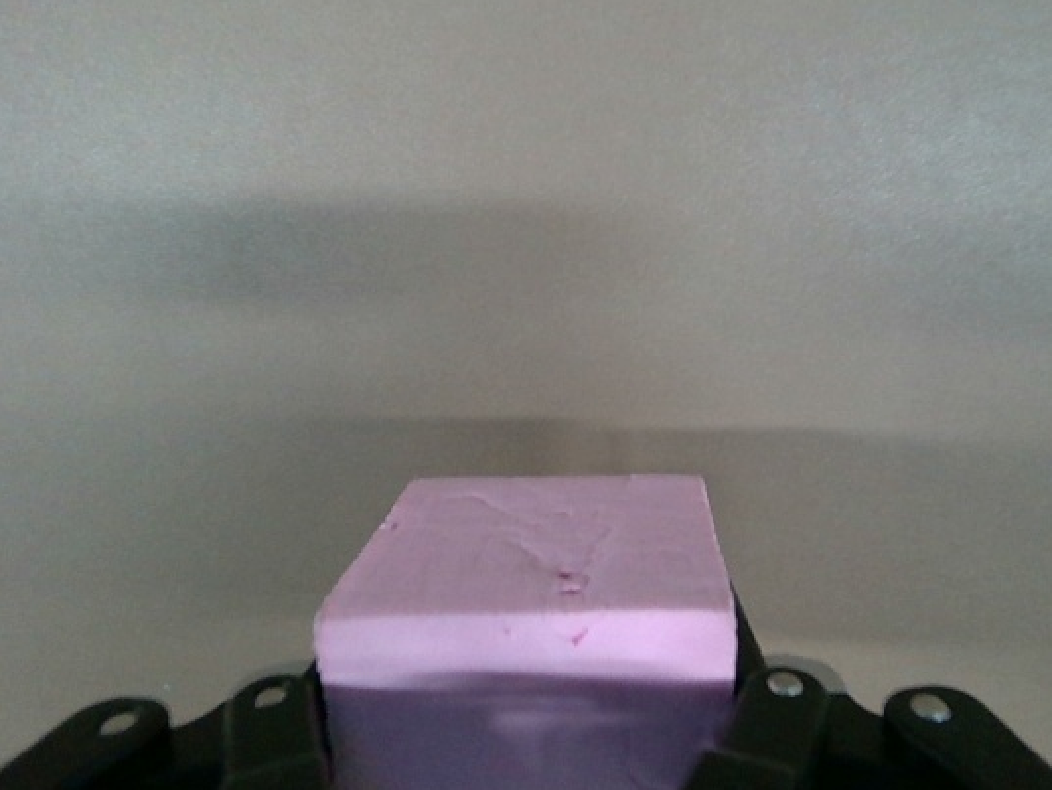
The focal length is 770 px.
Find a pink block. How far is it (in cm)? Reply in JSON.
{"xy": [529, 634], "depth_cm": 10.7}
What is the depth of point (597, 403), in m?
0.229
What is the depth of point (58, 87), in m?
0.223
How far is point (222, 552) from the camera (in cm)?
24.5
